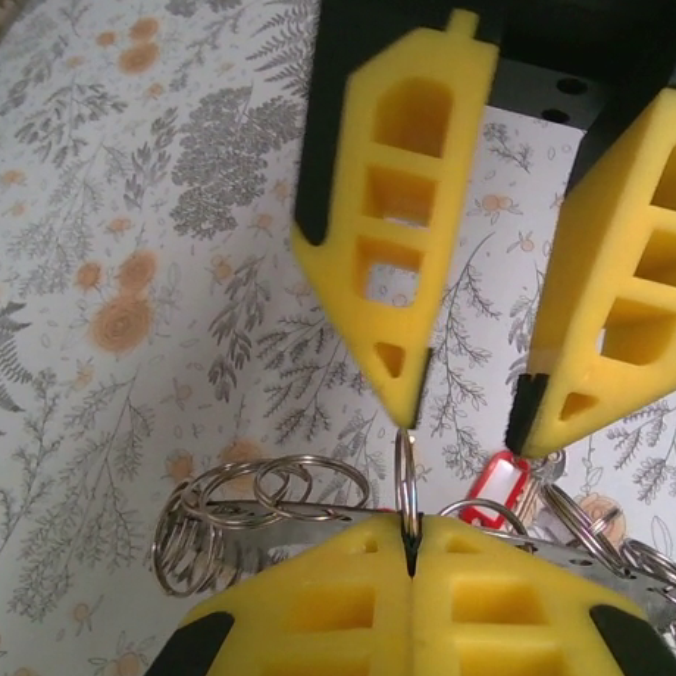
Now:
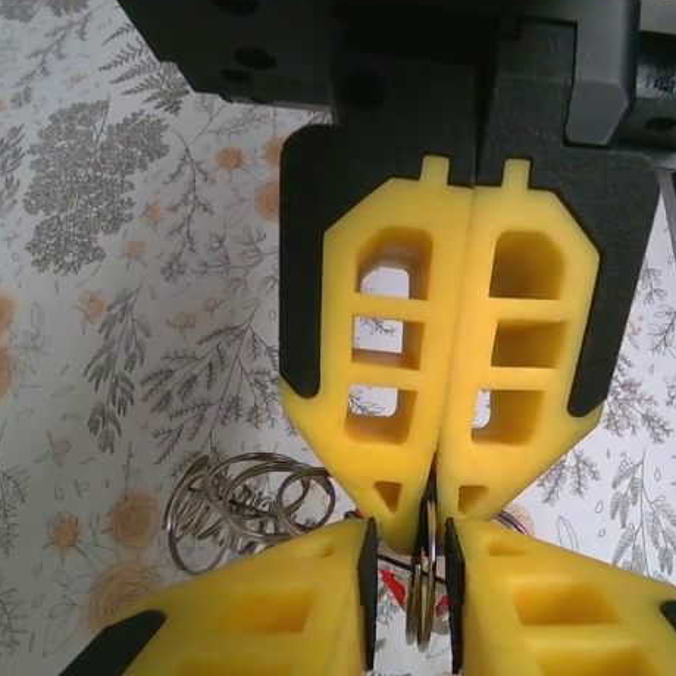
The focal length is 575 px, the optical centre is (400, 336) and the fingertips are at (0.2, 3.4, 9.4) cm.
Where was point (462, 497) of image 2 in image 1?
[567, 404]
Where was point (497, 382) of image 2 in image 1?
[635, 293]
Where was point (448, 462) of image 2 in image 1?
[567, 363]
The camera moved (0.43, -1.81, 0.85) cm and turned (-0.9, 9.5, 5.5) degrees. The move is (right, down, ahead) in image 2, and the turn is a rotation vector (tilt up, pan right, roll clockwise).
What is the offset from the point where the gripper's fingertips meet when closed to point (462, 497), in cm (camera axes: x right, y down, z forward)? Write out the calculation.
In image 1: (567, 404)
Lens distortion: small
Corrected for the turn = (567, 404) rotated by (0.9, -9.5, -5.5) degrees = (473, 381)
Shift in y = 381 - 497 = -116 px
Pixels from centre = 381 - 336 = 45 px
Depth = (focal length × move down - pixels from centre × move ahead) / shift = (575 × (-1.81) - 45 × 0.85) / (-116) = (-1040.75 - 38.25) / (-116) = -1079 / (-116) = 9.3 cm
Right of the camera = (x - centre x) × depth / focal length = (462 - 400) × 9.3 / 575 = 1.0 cm
Down from the camera = (y - centre y) × depth / focal length = (497 - 336) × 9.3 / 575 = 2.6 cm
Offset = (right, down, depth) - fingertips = (1.0, 2.6, 9.3) - (0.2, 3.4, 9.4) = (0.8, -0.8, -0.1) cm
Between the fingers? yes
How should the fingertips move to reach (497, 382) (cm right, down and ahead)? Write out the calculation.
In image 1: (635, 293)
Lens distortion: small
Corrected for the turn = (635, 293) rotated by (0.9, -9.5, -5.5) degrees = (525, 269)
Shift in y = 269 - 382 = -113 px
Pixels from centre = 269 - 336 = -67 px
Depth = (focal length × move down - pixels from centre × move ahead) / shift = (575 × (-1.81) - (-67) × 0.85) / (-113) = (-1040.75 - (-56.95)) / (-113) = -983.8 / (-113) = 8.7 cm
Right of the camera = (x - centre x) × depth / focal length = (497 - 400) × 8.7 / 575 = 1.5 cm
Down from the camera = (y - centre y) × depth / focal length = (382 - 336) × 8.7 / 575 = 0.7 cm
Offset = (right, down, depth) - fingertips = (1.5, 0.7, 8.7) - (0.2, 3.4, 9.4) = (1.3, -2.7, -0.7) cm
Between the fingers? no
